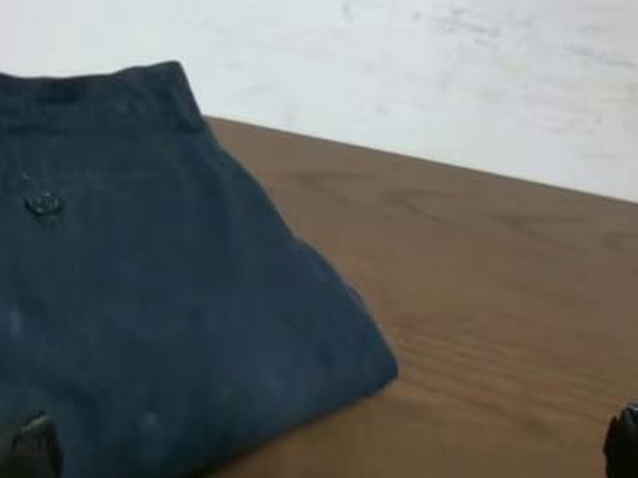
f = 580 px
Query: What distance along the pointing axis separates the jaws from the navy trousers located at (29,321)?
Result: 4.4in.
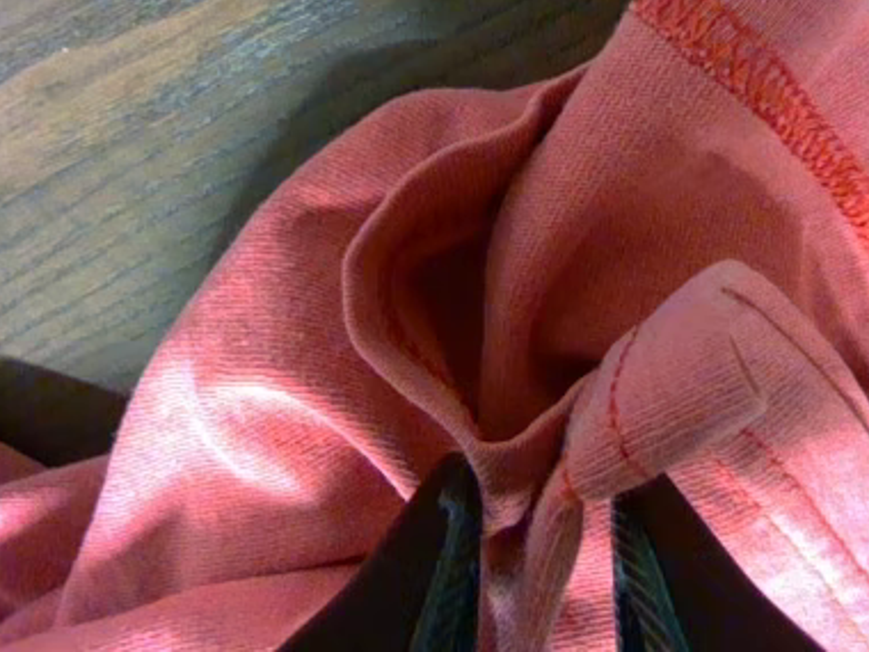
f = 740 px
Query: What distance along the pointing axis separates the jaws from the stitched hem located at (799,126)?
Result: 0.9in.
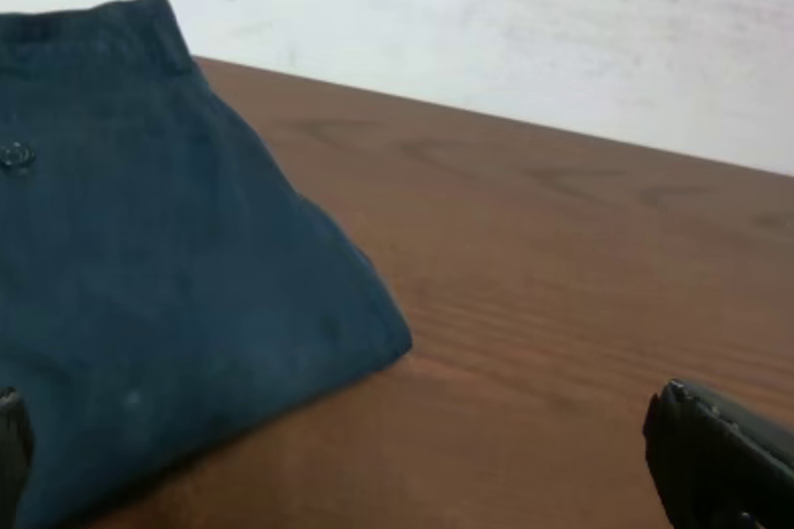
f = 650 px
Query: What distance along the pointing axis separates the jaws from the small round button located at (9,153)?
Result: 6.9in.
